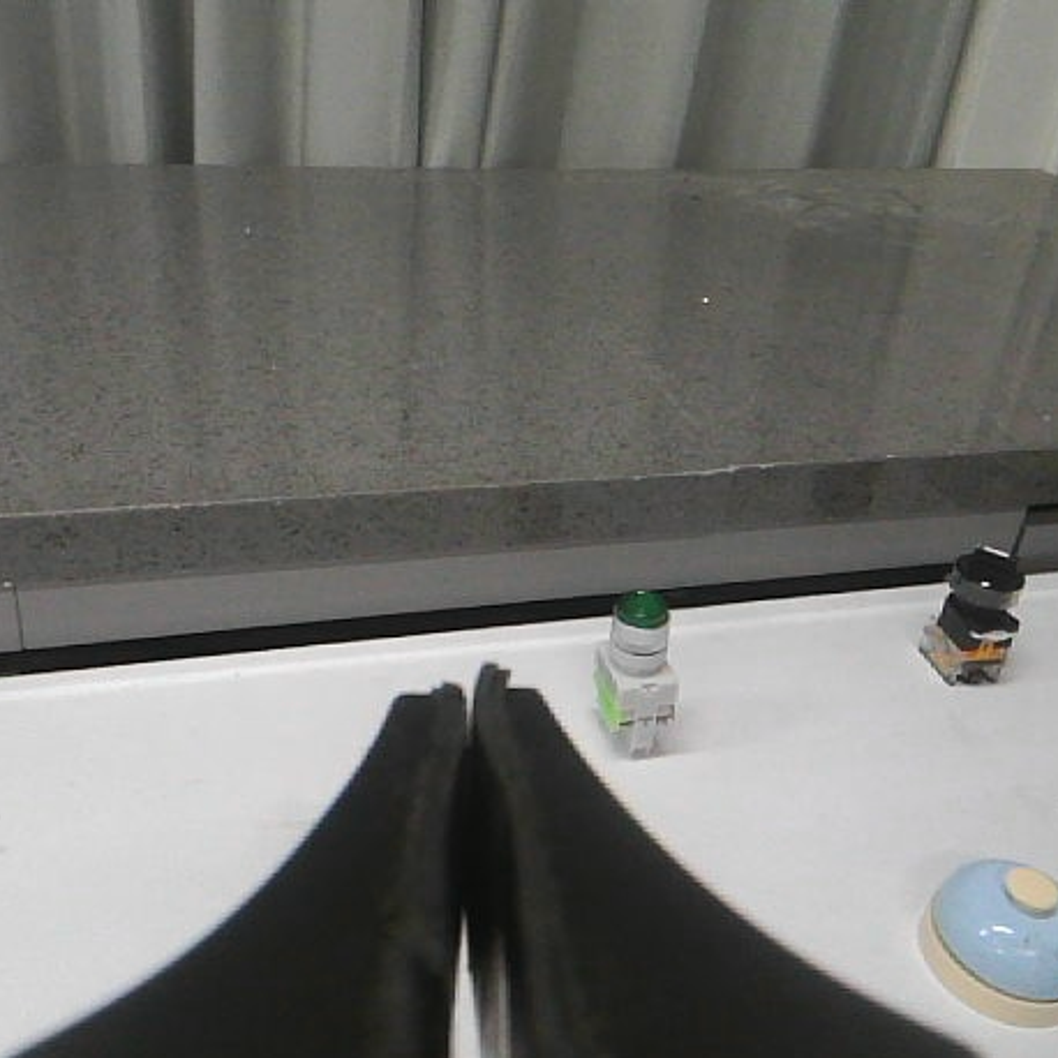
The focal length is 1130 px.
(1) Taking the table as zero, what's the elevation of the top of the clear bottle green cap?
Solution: About 8.0 centimetres.
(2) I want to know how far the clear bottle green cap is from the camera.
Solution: About 52.0 centimetres.
